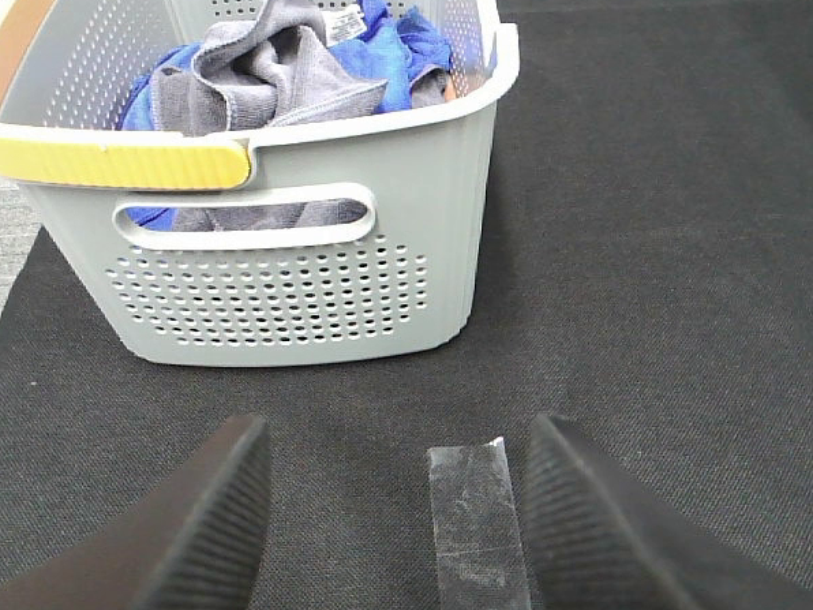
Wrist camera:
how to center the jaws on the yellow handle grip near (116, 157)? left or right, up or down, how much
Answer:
Left: 4.6 inches; up: 0.9 inches
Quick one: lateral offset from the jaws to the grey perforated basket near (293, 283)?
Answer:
Left: 2.0 inches
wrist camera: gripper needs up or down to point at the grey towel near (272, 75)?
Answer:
Up
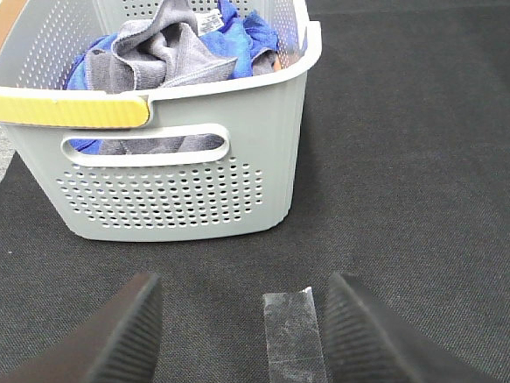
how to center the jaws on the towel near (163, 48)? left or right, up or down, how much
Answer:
Left: 2.8 inches; up: 2.1 inches
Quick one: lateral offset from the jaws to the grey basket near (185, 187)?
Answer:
Left: 1.8 inches
